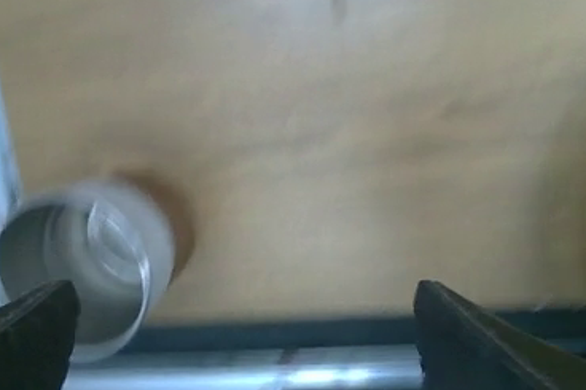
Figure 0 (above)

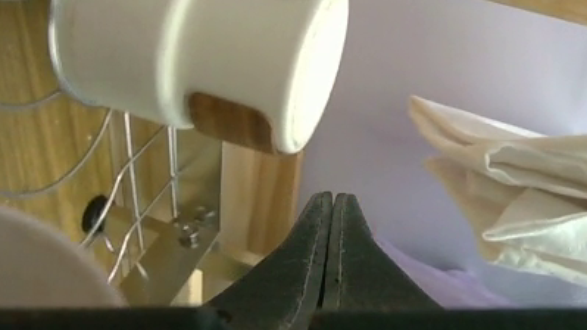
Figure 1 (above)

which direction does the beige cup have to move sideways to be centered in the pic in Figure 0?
right
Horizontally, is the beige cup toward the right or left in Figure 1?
left
